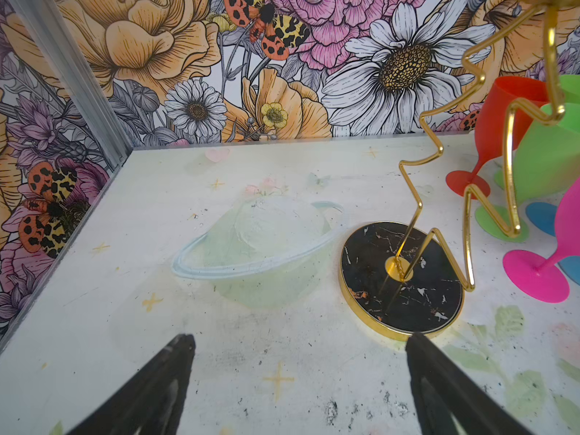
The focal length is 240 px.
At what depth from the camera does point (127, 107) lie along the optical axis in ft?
1.736

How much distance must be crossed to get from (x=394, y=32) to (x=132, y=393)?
580 mm

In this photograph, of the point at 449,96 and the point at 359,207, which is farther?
the point at 449,96

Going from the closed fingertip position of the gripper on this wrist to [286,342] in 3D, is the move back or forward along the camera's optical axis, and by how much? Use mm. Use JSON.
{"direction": "forward", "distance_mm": 191}

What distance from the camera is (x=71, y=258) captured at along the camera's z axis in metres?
0.373

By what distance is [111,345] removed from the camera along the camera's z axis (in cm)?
29.4

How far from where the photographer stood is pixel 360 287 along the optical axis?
0.987ft

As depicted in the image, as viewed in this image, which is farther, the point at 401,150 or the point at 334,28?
the point at 401,150

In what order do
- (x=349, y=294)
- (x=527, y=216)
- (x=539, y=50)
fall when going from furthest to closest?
(x=539, y=50) → (x=527, y=216) → (x=349, y=294)

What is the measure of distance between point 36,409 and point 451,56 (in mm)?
786

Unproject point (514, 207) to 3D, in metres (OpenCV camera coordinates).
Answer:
(0.143, -0.006, 0.149)

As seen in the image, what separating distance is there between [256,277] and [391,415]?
20.3 cm

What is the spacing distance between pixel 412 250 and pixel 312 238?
143 millimetres

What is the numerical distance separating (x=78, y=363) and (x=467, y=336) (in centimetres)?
43.8

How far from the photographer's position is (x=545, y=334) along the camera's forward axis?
27.7 cm

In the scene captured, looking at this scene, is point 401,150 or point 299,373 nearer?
point 299,373

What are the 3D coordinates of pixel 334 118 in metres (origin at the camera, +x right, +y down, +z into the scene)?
(0.104, -0.216, 0.560)

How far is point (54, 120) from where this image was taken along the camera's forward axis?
43.4cm

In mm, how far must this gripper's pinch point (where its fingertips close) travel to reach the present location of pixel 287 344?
209

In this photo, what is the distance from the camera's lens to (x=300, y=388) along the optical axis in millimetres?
258

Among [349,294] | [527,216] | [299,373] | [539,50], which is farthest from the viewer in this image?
[539,50]

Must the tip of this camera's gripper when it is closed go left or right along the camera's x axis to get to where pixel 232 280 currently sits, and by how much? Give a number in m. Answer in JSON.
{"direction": "left", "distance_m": 0.080}

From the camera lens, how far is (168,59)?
0.469 meters

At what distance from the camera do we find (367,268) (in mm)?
318

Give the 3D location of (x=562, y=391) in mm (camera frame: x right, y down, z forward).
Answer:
(278, 166, 243)

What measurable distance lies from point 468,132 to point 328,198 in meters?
0.434

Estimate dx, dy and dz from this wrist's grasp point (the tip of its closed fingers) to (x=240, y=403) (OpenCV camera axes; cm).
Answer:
(-5.2, 12.6, 15.7)
